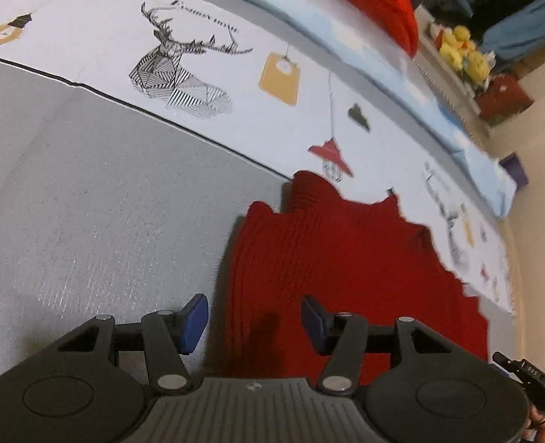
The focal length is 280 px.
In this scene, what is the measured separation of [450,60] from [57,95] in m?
1.531

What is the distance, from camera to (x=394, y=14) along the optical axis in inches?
21.38

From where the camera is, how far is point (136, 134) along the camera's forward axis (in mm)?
222

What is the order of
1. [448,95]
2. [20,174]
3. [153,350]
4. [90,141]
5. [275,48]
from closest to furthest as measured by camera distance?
1. [153,350]
2. [20,174]
3. [90,141]
4. [275,48]
5. [448,95]

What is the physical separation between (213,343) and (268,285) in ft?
0.195

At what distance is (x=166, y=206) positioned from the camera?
0.215 meters

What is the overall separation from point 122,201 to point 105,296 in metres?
0.074

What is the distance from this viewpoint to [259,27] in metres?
0.417

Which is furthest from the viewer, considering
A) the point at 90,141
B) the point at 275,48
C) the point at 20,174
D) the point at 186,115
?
the point at 275,48

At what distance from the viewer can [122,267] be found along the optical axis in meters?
0.179

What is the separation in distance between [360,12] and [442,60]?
796 millimetres

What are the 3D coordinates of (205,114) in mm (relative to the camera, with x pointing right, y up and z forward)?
(-68, 112, 273)

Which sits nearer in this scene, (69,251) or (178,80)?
(69,251)

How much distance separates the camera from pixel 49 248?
15.2 cm

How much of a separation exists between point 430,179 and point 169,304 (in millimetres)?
584

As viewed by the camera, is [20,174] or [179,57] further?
[179,57]

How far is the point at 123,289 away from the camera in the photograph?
174 mm

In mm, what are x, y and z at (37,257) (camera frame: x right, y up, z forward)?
(-164, -24, 145)

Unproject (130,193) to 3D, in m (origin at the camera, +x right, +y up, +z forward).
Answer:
(-0.112, 0.023, 0.202)

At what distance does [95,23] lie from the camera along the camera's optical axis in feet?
0.771

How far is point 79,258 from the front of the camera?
0.536ft

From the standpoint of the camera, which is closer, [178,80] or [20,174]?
[20,174]

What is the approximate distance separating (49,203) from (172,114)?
0.145 meters
